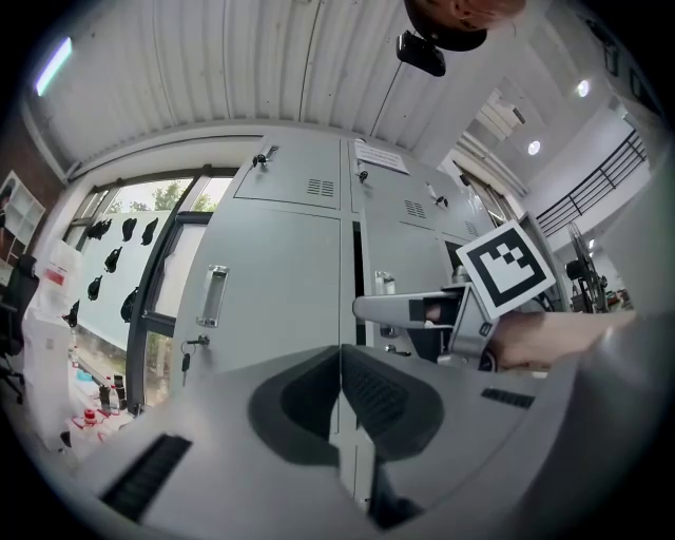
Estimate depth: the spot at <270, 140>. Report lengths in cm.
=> It's about 39.7 centimeters away.
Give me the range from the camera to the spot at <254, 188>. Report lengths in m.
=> It's roughly 0.324 meters from the lens.
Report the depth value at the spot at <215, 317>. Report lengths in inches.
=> I'd say 8.8 inches.
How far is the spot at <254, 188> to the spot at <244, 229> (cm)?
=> Looks like 11.7 centimeters.
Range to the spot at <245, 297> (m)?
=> Looks like 0.246 meters.
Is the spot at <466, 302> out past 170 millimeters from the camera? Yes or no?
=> no
